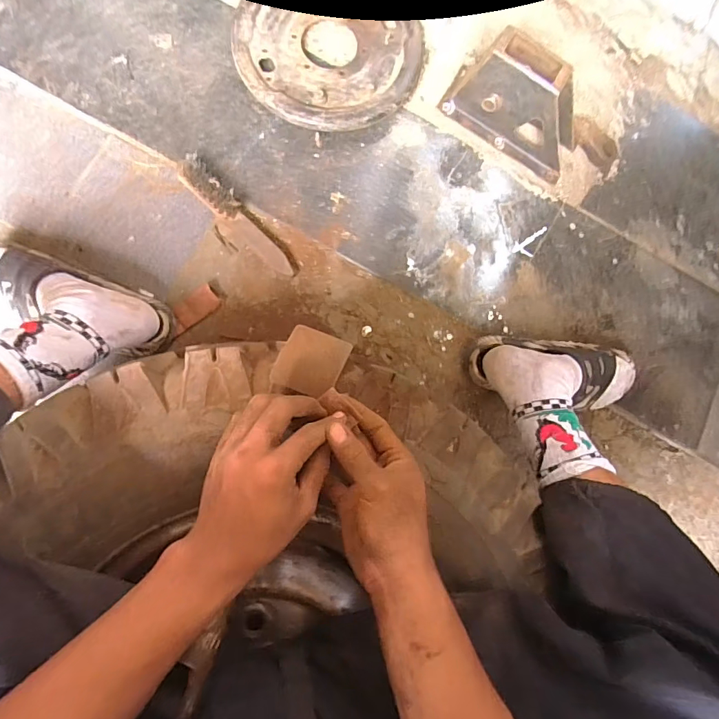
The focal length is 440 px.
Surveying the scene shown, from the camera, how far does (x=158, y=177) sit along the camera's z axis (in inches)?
25.64

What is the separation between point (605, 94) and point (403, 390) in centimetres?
68.1

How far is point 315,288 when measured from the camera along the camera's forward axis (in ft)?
2.214

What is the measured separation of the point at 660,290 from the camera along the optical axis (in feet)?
2.452

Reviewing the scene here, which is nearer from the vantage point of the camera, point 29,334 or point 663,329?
point 29,334

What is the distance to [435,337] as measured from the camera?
2.279ft

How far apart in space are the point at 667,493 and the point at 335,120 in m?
0.793

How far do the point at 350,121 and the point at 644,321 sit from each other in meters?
0.575

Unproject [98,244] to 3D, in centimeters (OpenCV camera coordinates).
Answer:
(-37.7, -16.6, 63.0)

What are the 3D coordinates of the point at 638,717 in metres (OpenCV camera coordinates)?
(0.218, 0.279, 0.341)

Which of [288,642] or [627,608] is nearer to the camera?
[627,608]

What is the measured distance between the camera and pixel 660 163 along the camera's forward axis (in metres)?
0.770

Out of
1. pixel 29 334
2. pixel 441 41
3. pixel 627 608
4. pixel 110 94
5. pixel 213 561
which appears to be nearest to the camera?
pixel 213 561

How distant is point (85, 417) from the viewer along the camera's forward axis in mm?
439

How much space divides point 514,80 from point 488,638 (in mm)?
701

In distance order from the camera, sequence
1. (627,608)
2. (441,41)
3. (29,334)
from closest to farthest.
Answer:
(627,608) → (29,334) → (441,41)

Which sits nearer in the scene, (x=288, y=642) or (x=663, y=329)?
(x=288, y=642)

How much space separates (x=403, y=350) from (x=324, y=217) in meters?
0.244

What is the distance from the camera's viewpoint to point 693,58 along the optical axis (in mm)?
793

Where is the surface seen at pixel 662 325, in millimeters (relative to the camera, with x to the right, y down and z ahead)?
(512, -58, 737)

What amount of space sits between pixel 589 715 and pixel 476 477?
0.700ft

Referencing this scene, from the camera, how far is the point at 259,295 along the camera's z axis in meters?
0.662

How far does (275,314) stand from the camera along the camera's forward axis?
26.21 inches
